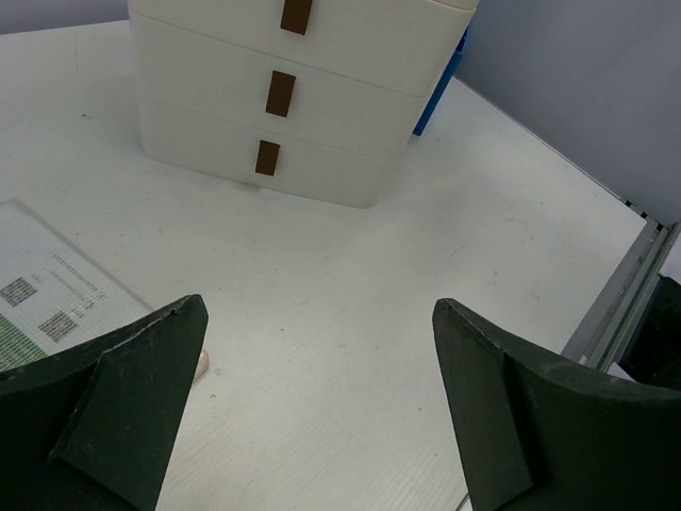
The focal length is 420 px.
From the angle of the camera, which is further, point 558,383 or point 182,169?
point 182,169

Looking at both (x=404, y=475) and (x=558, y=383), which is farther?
(x=404, y=475)

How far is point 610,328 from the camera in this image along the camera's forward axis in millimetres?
489

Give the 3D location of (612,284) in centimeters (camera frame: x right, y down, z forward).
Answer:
(36.3, 3.3, 53.6)

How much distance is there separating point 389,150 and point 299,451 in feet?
0.946

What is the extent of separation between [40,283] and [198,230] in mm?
138

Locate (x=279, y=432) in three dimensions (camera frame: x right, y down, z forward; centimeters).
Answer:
(-4.1, 13.4, 32.3)

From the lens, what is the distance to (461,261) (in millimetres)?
485

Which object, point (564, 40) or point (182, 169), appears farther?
point (564, 40)

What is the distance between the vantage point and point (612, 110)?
669mm

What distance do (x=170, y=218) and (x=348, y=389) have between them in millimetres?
235

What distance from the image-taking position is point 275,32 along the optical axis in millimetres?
330

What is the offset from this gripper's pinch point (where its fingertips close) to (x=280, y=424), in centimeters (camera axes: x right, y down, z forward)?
(-3.5, 11.2, 17.7)

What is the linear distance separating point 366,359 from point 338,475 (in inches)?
3.96

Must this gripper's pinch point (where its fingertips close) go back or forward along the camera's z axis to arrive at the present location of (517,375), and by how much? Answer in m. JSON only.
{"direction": "back", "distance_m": 0.068}

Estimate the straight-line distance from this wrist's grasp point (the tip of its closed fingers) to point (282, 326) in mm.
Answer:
234

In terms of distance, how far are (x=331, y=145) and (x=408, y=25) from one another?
13.1 centimetres

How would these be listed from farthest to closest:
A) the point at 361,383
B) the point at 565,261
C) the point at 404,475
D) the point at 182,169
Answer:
the point at 565,261, the point at 182,169, the point at 361,383, the point at 404,475

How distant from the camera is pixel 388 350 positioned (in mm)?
391

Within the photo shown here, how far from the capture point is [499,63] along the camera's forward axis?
0.751 m

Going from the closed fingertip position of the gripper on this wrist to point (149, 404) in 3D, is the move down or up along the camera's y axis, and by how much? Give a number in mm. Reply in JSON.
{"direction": "down", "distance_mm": 20}

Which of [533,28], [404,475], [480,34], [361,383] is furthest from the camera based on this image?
[480,34]

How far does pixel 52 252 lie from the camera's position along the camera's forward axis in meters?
0.355

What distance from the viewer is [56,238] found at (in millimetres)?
363

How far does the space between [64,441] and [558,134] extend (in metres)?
0.840

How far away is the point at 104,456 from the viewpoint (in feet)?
0.284

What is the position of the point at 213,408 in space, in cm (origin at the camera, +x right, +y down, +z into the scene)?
(-9.2, 11.4, 32.0)
